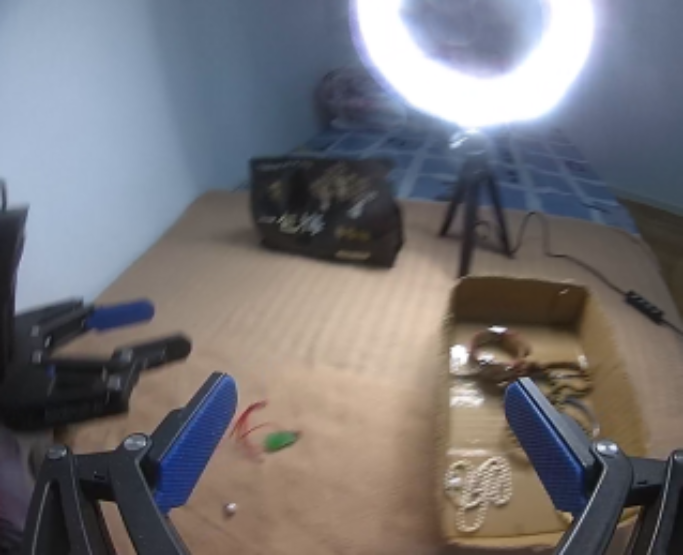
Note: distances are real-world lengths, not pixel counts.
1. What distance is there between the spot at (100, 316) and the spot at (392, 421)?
Approx. 10.6 inches
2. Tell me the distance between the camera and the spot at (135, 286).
Approx. 19.8 inches
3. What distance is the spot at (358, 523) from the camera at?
Approx. 8.2 inches
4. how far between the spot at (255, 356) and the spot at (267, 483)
Approx. 6.0 inches
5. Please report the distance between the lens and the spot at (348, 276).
Approx. 18.0 inches
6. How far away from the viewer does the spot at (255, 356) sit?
Approx. 14.3 inches
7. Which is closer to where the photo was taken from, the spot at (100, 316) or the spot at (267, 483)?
The spot at (100, 316)
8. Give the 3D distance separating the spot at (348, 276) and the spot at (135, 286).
Approx. 15.3 inches
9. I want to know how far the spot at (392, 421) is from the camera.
Approx. 11.0 inches
